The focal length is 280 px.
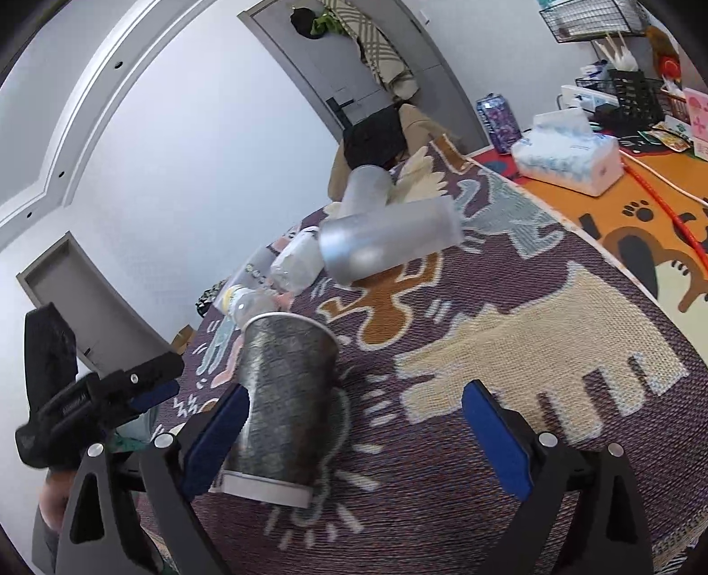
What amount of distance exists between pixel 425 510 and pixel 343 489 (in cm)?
6.1

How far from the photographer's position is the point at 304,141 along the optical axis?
159.1cm

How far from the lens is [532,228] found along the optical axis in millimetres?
235

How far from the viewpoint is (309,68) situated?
1.305 meters

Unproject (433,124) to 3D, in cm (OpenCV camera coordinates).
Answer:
(25.6, -53.2, 76.4)

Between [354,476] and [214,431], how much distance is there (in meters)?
0.121

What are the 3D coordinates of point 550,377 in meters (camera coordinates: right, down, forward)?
(0.120, 0.053, 0.131)

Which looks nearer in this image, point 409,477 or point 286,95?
point 409,477

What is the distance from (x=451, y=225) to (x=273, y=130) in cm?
170.1

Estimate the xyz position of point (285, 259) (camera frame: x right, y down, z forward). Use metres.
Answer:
(-0.099, -0.042, 0.397)

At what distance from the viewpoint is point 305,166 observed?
5.535ft

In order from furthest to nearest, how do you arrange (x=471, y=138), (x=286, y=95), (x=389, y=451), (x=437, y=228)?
(x=471, y=138), (x=286, y=95), (x=437, y=228), (x=389, y=451)

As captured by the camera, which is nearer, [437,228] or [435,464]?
[435,464]

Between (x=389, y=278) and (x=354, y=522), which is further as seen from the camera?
(x=389, y=278)

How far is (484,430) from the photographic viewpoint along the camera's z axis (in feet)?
0.280

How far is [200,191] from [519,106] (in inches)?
81.37

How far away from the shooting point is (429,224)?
0.925 feet

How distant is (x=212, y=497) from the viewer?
19.4cm

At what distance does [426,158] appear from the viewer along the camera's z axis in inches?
19.59

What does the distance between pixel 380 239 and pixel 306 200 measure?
1.653 m

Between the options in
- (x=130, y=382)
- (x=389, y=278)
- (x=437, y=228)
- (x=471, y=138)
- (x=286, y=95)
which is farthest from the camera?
(x=471, y=138)

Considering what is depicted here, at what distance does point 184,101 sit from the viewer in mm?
1343

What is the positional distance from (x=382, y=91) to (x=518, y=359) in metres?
1.766
